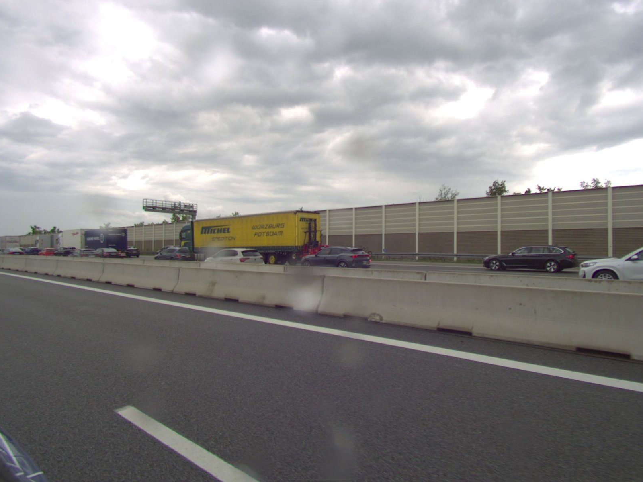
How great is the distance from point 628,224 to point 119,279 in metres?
33.5

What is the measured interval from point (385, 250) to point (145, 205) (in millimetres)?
37016

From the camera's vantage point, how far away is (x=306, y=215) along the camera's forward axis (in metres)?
28.7

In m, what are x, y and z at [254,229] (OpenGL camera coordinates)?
(-5.34, 0.90, -31.70)

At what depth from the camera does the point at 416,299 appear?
7.12 meters

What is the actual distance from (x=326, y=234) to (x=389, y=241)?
1578 centimetres

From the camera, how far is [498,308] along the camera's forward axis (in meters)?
6.18

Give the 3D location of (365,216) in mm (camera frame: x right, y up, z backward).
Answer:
(5003, 2721, -44981)

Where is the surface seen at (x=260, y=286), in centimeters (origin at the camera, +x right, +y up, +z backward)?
(-151, -111, -992)

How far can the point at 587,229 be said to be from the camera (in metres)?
31.0

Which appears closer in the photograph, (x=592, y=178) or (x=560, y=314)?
(x=560, y=314)

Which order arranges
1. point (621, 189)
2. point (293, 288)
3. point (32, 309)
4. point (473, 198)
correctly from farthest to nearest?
point (473, 198) > point (621, 189) > point (32, 309) > point (293, 288)

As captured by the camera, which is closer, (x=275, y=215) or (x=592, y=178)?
(x=275, y=215)

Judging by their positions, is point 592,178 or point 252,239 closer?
point 252,239

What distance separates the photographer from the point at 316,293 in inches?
341

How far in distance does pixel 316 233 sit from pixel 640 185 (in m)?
23.7

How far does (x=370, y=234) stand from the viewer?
44.5 meters

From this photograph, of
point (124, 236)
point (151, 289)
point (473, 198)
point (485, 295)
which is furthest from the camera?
point (124, 236)

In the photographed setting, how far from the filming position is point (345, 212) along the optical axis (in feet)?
154

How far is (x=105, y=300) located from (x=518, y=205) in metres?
33.1

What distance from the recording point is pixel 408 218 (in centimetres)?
4149

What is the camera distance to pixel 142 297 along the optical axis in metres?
11.4

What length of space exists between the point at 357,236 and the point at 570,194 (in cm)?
2112
